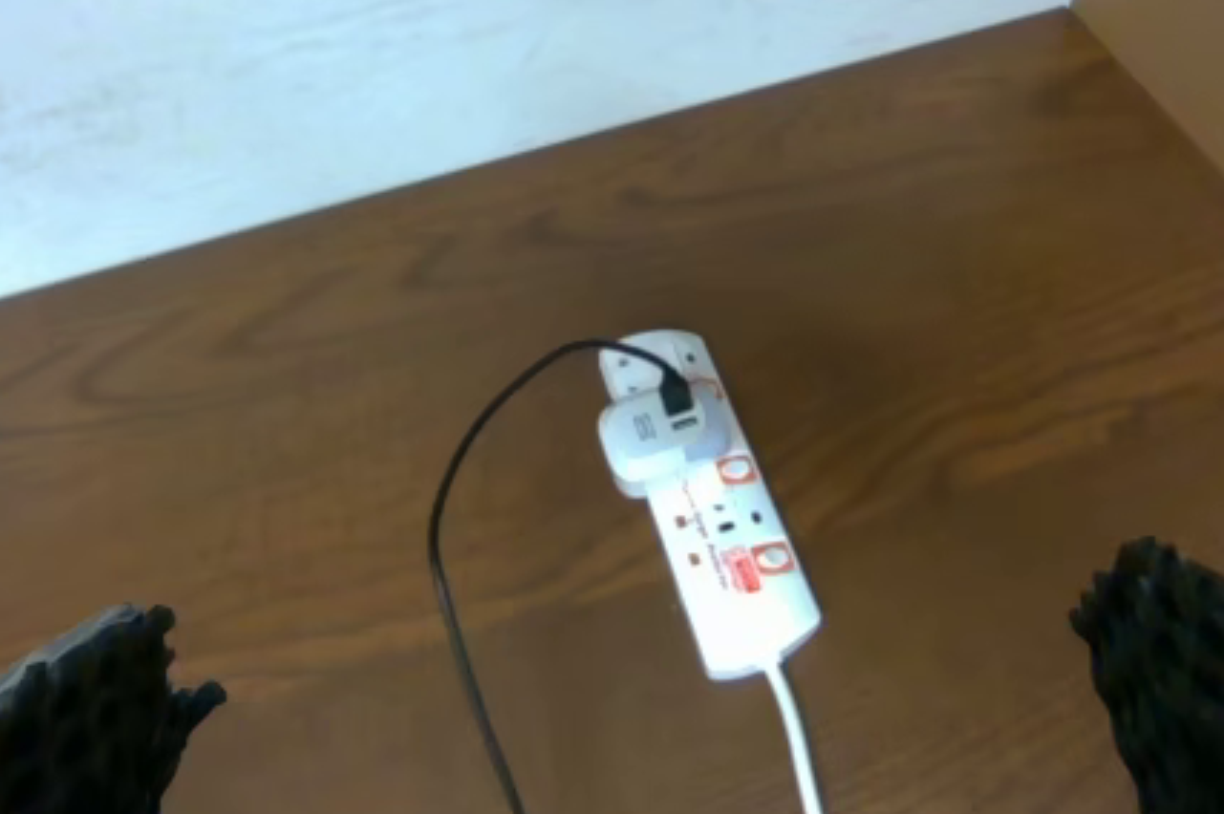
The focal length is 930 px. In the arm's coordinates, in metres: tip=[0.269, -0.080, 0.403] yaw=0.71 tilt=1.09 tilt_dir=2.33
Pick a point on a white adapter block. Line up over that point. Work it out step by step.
White adapter block: at (755, 614)
Going straight down, the gripper lands: below the picture
Offset right in the picture ≈ 0.043 m
Offset up in the picture ≈ 0.140 m
Picture right, in the arm's axes = (cos(yaw), sin(yaw)) = (cos(0.71), sin(0.71)) = (0.758, 0.652)
Picture up, in the arm's axes = (-sin(yaw), cos(yaw)) = (-0.652, 0.758)
Move = offset right × picture right + offset up × picture up = 0.043 × (0.758, 0.652) + 0.140 × (-0.652, 0.758) = (-0.059, 0.134) m
New position = tip + move = (0.269, -0.080) + (-0.059, 0.134) = (0.210, 0.054) m
Length of the move = √((-0.059)² + 0.134²) = 0.146 m
Lined up before the move (within 0.02 m)? 0.146 ≥ 0.02, so no
